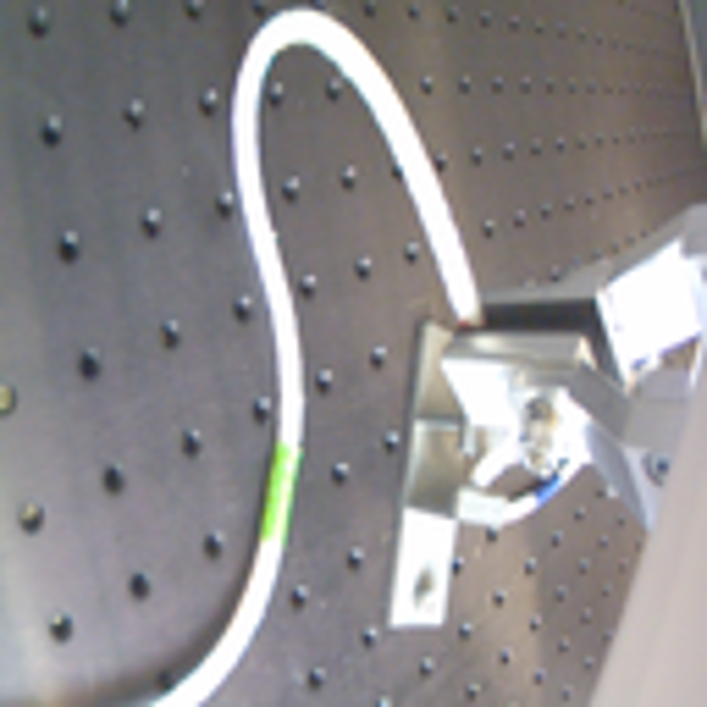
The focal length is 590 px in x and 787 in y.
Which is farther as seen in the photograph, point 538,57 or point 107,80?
point 538,57

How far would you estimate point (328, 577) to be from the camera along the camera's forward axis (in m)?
0.195

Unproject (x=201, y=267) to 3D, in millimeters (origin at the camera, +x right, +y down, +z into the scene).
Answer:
(-44, -20, 169)

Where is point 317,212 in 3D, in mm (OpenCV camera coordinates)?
(-11, -37, 196)

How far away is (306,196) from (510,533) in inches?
5.89

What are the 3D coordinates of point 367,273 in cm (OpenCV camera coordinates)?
(0.6, -2.3, 21.0)

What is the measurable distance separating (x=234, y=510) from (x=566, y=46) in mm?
265

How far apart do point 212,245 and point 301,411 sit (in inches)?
1.94

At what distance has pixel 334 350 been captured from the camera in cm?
19.9

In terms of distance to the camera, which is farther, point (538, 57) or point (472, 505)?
point (538, 57)

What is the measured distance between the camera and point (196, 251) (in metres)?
0.168

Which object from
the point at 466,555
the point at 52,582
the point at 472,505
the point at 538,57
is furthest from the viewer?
the point at 538,57

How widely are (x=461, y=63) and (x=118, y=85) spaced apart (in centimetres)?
15.2

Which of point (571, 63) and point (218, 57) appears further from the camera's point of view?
point (571, 63)

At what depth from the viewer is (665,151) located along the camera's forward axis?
0.395 meters

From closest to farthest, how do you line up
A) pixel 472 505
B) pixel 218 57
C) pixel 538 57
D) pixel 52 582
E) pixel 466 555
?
pixel 52 582
pixel 218 57
pixel 472 505
pixel 466 555
pixel 538 57

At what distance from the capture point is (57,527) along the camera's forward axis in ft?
0.462

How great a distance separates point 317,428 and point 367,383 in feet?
0.079

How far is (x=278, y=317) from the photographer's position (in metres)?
0.178

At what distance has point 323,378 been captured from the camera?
0.199 metres

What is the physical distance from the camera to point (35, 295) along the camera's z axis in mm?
139

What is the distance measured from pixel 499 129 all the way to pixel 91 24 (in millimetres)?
183

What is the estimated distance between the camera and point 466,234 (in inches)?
9.58
